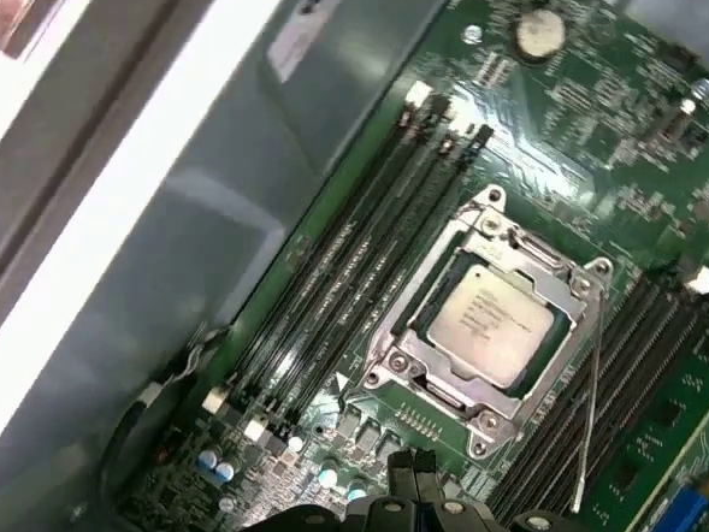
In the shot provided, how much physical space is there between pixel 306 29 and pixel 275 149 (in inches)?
1.36

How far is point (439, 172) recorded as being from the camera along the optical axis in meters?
0.203

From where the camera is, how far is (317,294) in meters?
0.205

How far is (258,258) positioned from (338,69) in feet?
0.266

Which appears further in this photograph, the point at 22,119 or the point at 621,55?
the point at 621,55

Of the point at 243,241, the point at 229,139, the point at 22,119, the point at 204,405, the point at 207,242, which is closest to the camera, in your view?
the point at 22,119

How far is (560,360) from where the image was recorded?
20.2 cm

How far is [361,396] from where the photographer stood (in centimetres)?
20.5

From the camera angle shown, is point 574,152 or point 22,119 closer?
point 22,119

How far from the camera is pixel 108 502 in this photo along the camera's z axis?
0.567 feet

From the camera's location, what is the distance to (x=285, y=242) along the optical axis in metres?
0.209

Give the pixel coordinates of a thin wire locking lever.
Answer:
(594, 396)

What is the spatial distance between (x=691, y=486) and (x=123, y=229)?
0.808ft

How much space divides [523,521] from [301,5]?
116mm

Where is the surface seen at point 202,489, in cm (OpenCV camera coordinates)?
(-6.7, 9.9, 20.7)

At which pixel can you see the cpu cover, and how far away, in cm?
(551,275), 19.9 cm

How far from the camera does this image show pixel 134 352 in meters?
0.122

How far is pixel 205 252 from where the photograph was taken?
126mm

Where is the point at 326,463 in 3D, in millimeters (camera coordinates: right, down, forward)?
(-12, 86, 204)
